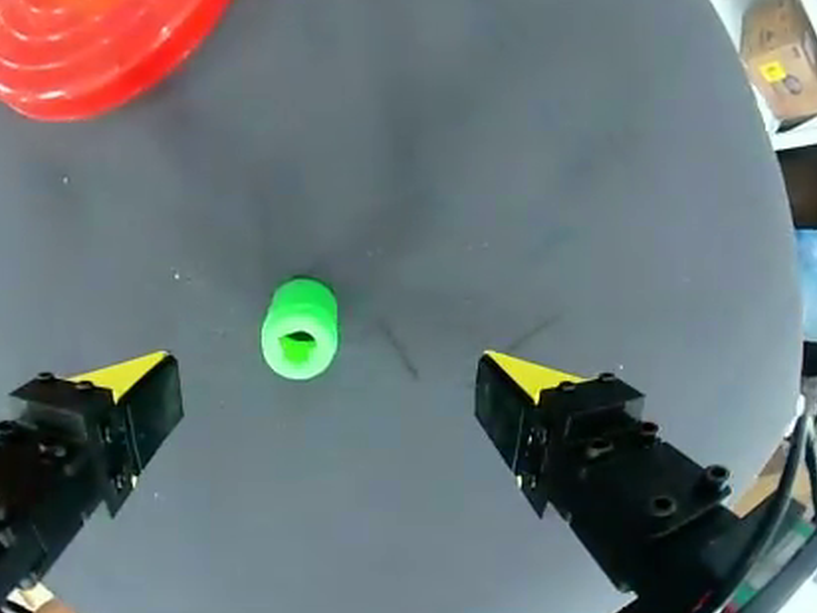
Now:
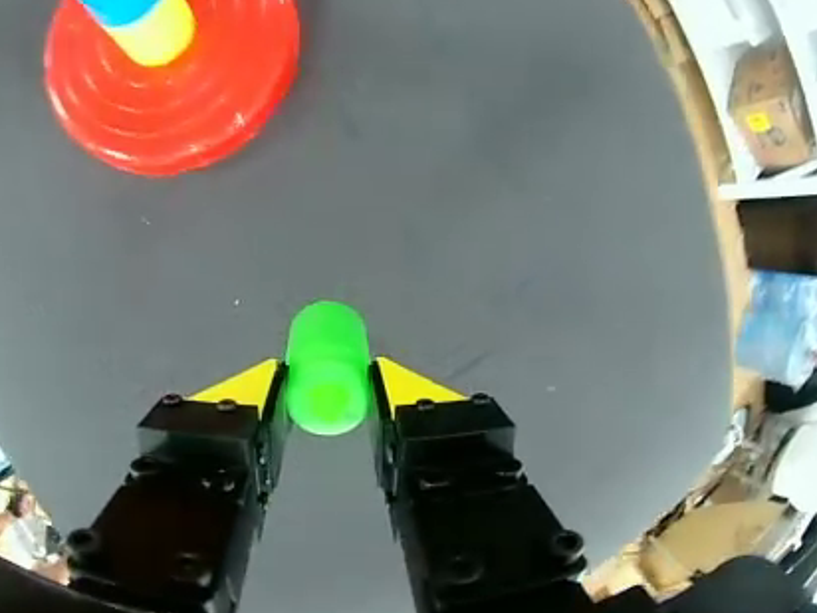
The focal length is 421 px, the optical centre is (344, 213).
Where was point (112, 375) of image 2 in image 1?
hidden
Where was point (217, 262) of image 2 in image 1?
[150, 224]
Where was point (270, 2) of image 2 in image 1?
out of view
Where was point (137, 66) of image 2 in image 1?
out of view
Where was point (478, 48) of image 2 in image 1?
out of view
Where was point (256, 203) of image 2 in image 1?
[196, 140]
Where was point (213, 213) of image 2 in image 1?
[143, 159]
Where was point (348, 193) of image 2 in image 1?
[316, 116]
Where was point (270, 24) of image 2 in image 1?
out of view
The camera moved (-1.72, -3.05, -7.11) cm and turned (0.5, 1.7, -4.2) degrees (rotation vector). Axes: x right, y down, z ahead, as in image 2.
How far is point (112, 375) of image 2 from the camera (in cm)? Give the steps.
Match in image 1: hidden, so can't triangulate
Depth by eye ≈ 24.0 cm
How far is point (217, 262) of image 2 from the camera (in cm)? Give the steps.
Match in image 1: (150, 224)
Lens distortion: too large to triangulate
Depth by eye ≈ 24.8 cm
